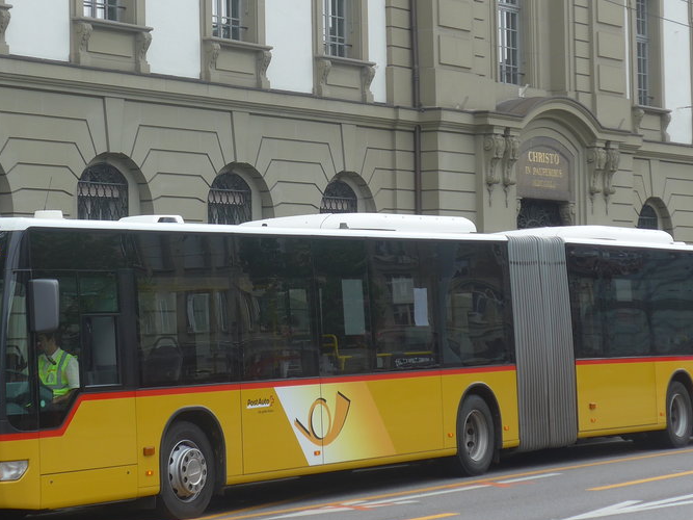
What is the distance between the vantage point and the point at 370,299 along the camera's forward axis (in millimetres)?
18731

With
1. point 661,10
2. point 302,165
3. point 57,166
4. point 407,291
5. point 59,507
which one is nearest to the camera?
point 59,507

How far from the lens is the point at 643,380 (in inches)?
936

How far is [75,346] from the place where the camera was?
49.3 feet

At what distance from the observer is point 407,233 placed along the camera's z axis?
19621 mm

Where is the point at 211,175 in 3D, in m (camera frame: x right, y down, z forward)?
(-2.02, -1.26, 26.38)

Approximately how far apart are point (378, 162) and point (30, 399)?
1610 cm

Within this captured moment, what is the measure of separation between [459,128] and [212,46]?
6.25 metres

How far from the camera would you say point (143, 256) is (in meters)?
15.9

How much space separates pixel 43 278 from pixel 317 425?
13.2ft

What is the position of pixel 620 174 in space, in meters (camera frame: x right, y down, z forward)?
(5.52, -1.73, 35.76)

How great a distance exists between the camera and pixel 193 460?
53.3 feet

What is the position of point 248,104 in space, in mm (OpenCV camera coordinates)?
(-1502, -2389, 27117)

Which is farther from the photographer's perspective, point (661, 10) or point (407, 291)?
point (661, 10)

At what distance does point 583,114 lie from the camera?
112 feet

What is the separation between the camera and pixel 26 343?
47.6 ft

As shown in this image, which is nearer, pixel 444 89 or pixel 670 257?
pixel 670 257

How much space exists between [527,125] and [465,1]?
8.87ft

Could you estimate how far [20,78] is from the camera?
2328cm

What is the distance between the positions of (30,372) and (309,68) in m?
14.8

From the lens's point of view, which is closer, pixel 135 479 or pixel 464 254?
pixel 135 479

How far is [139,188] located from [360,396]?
804 cm

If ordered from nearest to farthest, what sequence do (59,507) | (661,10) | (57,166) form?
(59,507), (57,166), (661,10)
